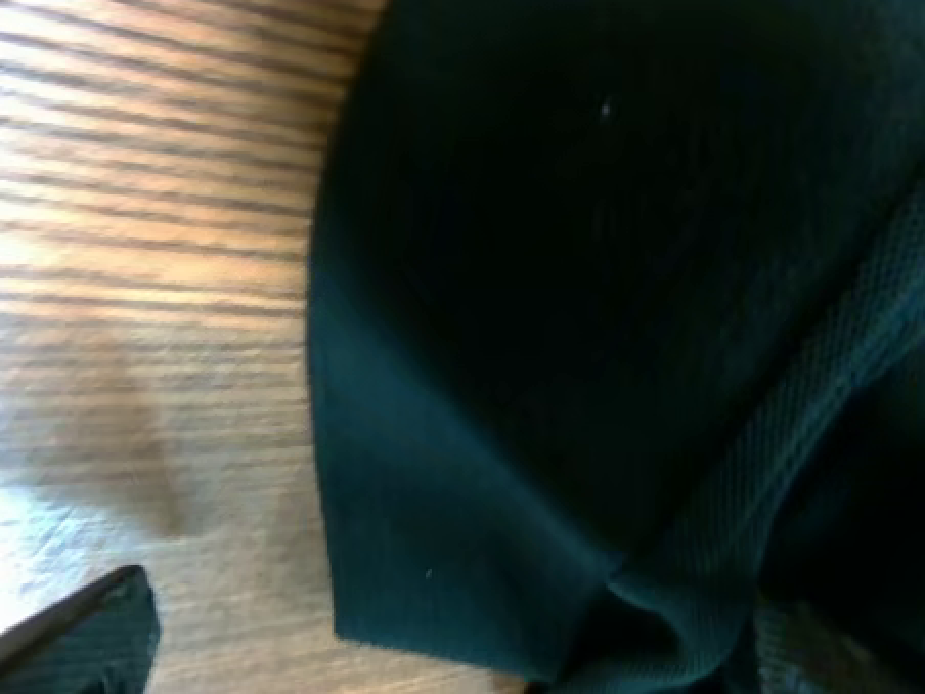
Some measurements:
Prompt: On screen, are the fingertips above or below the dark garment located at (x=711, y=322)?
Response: below

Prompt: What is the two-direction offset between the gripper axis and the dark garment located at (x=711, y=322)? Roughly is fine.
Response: 0.04 meters right / 0.03 meters up

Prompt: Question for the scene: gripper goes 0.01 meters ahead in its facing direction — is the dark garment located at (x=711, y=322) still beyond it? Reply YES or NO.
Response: YES

